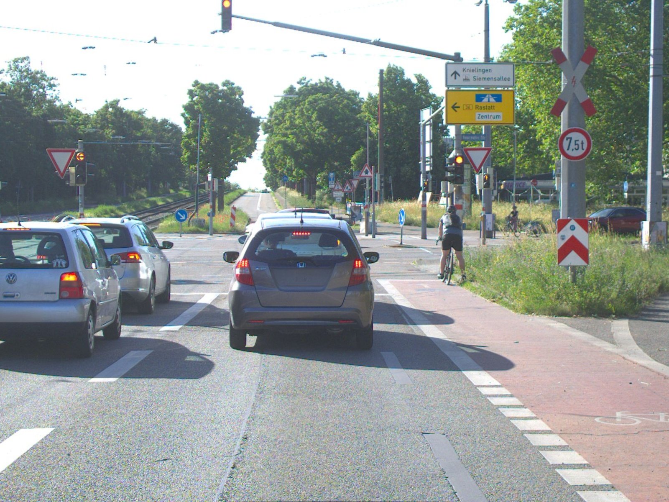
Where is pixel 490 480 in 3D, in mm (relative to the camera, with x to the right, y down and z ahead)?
(918, 1341, 8451)

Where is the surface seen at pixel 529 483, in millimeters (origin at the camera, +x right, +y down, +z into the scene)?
(1153, 1365, 8487)

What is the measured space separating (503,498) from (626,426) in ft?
10.3

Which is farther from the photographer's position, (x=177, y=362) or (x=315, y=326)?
(x=315, y=326)

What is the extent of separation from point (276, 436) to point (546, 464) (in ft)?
6.74

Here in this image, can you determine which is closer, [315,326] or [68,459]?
[68,459]

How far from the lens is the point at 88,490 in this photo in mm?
8015

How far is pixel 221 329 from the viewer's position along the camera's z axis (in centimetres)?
1908

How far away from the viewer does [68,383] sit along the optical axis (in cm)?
1313

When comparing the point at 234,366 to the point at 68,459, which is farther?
the point at 234,366

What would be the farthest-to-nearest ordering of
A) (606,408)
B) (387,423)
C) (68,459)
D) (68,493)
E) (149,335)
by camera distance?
(149,335) > (606,408) > (387,423) > (68,459) > (68,493)

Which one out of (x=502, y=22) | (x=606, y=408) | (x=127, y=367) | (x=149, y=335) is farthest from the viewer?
(x=502, y=22)

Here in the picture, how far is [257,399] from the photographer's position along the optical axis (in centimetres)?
1201

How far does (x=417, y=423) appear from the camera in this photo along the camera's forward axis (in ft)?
35.3

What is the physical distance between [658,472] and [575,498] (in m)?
0.95

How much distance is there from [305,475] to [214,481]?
1.80ft

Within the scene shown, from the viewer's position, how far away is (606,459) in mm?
9251

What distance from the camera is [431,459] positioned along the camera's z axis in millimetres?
9318

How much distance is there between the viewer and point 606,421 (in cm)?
1094

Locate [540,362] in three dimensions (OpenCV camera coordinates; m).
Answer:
(2.22, 1.19, 15.45)

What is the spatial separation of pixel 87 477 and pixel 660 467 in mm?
3526

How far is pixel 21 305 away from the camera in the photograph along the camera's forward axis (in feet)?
48.9

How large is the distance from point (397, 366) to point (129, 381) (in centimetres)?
312
